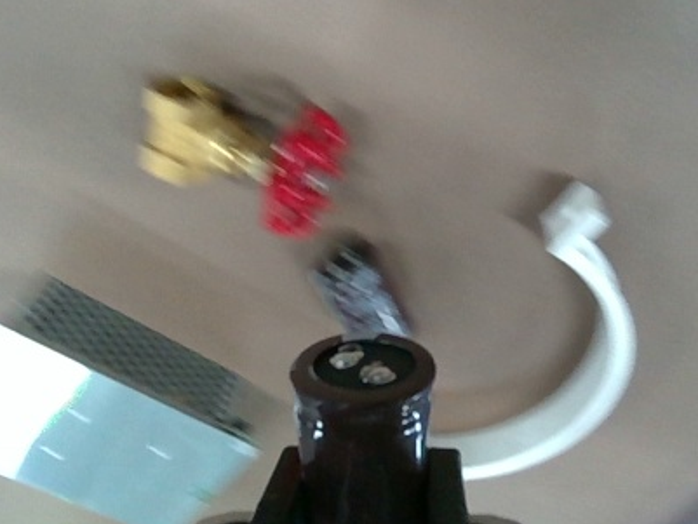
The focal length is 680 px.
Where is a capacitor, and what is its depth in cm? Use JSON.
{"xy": [359, 484], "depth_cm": 13.1}
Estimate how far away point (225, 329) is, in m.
0.334
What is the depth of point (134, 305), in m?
0.325
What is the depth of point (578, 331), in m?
0.338
